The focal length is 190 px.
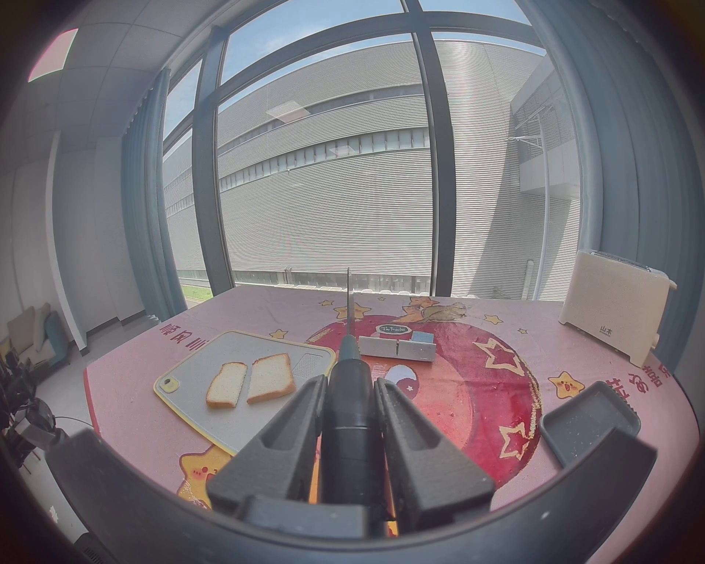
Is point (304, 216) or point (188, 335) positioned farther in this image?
point (304, 216)

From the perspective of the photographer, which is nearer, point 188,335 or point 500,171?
point 188,335

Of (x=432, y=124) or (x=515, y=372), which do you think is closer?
(x=515, y=372)

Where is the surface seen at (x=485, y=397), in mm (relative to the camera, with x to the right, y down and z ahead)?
(162, 140, 181)

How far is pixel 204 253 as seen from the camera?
1134 millimetres

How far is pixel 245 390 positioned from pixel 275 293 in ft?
1.25

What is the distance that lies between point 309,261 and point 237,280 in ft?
2.36

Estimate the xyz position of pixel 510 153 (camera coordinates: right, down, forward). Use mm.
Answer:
(635, -517, 534)

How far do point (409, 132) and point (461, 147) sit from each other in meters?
0.23

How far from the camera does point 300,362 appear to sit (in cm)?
27.1

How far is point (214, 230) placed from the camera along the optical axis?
116.1 centimetres

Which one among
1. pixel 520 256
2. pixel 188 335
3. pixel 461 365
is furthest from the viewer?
pixel 520 256

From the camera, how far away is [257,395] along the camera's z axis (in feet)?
0.64

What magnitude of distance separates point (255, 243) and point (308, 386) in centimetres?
125.9

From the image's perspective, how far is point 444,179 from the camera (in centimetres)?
58.7

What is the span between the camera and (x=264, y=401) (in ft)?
0.65

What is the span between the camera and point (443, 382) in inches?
8.56

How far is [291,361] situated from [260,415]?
10.0cm

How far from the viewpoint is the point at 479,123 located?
537 mm

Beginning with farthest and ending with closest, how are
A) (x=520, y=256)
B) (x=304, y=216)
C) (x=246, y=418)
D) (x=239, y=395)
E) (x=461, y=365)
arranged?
(x=304, y=216)
(x=520, y=256)
(x=461, y=365)
(x=239, y=395)
(x=246, y=418)

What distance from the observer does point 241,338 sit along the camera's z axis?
0.33m

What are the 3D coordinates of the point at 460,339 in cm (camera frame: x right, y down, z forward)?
(18.9, 9.9, 30.0)

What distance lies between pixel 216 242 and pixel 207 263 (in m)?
0.16
